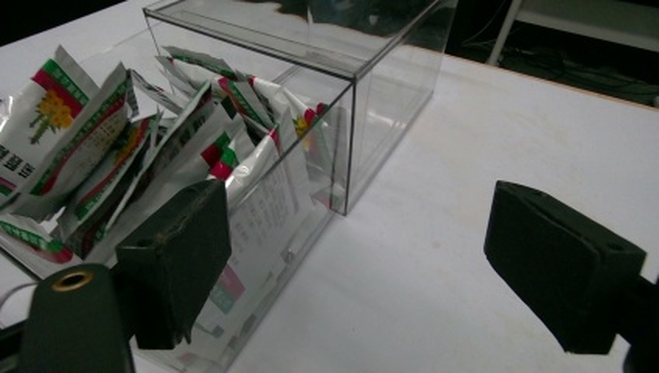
The sachets at <100, 146> is how far from the camera? No need to be exact. Reply in plain English.
Its depth is about 16cm.
For this image, determine the depth of the spot at <302, 190>. No need to be exact. Reply in plain English.
Roughly 17cm from the viewpoint.
I'd like to know how much farther the spot at <299, 249> is than the spot at <193, 101> from where the camera is. No need to be exact. Reply in plain English.
That's about 8cm.
Can you tell me which is farther away, the spot at <652, 126> or the spot at <205, 145>? Reply in plain English.
The spot at <652, 126> lies farther out.
